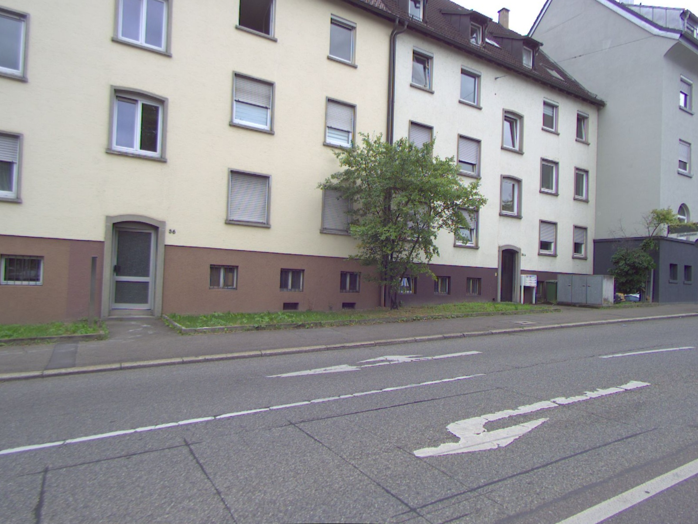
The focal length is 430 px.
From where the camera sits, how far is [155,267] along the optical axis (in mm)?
11941

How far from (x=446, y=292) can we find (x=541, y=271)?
633 cm

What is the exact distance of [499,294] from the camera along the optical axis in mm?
20087

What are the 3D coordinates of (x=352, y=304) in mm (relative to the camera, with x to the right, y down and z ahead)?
(103, 1467, 15469)

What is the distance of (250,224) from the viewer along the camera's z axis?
1342 cm

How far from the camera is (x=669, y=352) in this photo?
8.15 metres

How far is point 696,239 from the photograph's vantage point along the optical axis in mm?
19336

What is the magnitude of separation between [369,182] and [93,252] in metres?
7.92

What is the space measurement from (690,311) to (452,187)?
432 inches

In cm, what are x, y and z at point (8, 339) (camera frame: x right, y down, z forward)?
(-635, 138, 781)

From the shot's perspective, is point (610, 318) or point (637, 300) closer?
point (610, 318)

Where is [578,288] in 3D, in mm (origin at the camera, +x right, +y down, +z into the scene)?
(10084, 1124, 19211)

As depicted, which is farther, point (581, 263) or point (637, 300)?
point (581, 263)

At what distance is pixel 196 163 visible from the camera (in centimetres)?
1257

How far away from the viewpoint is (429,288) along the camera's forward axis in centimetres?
1739

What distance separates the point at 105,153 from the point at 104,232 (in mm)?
2022

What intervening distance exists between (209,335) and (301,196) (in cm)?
661

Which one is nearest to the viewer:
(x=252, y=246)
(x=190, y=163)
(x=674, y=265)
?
(x=190, y=163)

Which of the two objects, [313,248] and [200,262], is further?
[313,248]

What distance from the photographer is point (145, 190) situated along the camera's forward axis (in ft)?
38.8

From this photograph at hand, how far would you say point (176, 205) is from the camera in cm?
1226

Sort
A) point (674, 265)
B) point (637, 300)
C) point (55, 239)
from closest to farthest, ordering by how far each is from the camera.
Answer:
point (55, 239) → point (637, 300) → point (674, 265)

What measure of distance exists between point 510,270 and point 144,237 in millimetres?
15634
